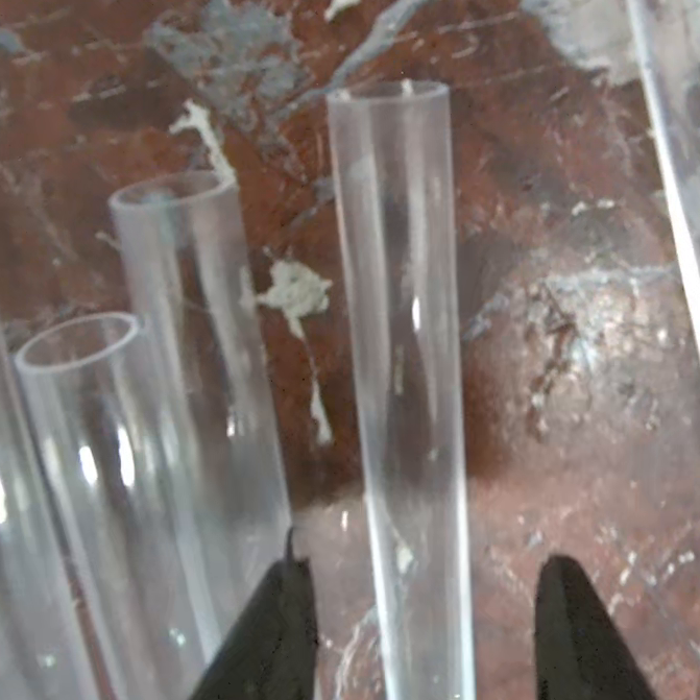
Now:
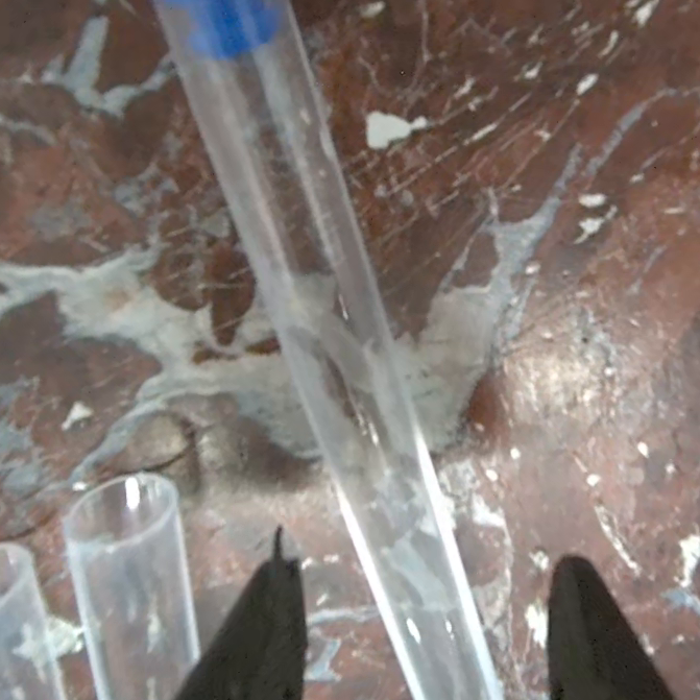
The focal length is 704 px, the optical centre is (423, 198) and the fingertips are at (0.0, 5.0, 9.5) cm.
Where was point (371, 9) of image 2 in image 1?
out of view
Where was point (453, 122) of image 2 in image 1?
out of view
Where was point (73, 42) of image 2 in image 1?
out of view
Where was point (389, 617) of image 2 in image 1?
[687, 266]
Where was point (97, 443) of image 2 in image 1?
[362, 40]
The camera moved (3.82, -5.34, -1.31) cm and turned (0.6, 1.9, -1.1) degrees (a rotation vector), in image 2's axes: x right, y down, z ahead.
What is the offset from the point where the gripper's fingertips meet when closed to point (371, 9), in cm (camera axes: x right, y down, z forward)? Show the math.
Same point in image 1: out of view, so can't triangulate
Depth by eye ≈ 9.4 cm
Right of the camera = (x − centre x) × depth / focal length = (371 − 423) × 9.4 / 704 = -0.7 cm
Down from the camera = (y − centre y) × depth / focal length = (9 − 198) × 9.4 / 704 = -2.5 cm
Offset = (right, down, depth) − fingertips = (-0.7, -2.5, 9.4) − (0.0, 5.0, 9.5) = (-0.7, -7.5, -0.1) cm
If I closed now, would that point be between the fingertips? no
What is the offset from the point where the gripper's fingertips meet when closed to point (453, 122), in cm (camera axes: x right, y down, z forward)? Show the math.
Same point in image 1: out of view, so can't triangulate
Depth by eye ≈ 9.9 cm
Right of the camera = (x − centre x) × depth / focal length = (453 − 423) × 9.9 / 704 = 0.4 cm
Down from the camera = (y − centre y) × depth / focal length = (122 − 198) × 9.9 / 704 = -1.1 cm
Offset = (right, down, depth) − fingertips = (0.4, -1.1, 9.9) − (0.0, 5.0, 9.5) = (0.4, -6.1, 0.4) cm
If I closed now, would that point be between the fingertips? no
